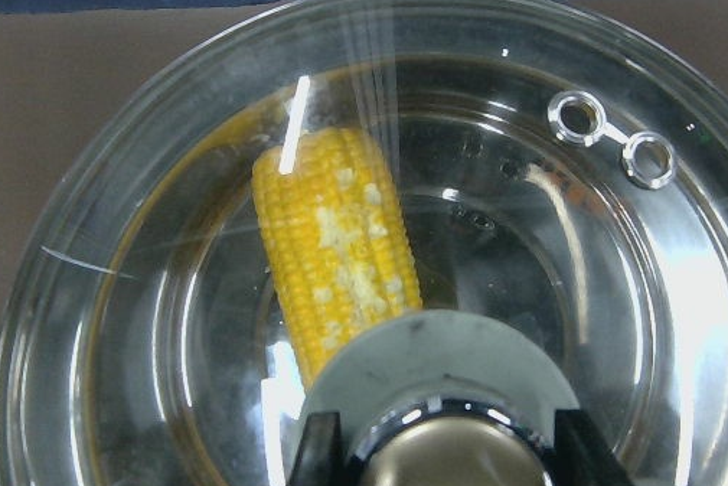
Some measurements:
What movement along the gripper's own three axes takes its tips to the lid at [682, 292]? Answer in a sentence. In the tool frame, the lid at [682, 292] is offset from the fingertips by 9.0 centimeters to the right, 1.8 centimeters up and 8.2 centimeters forward.
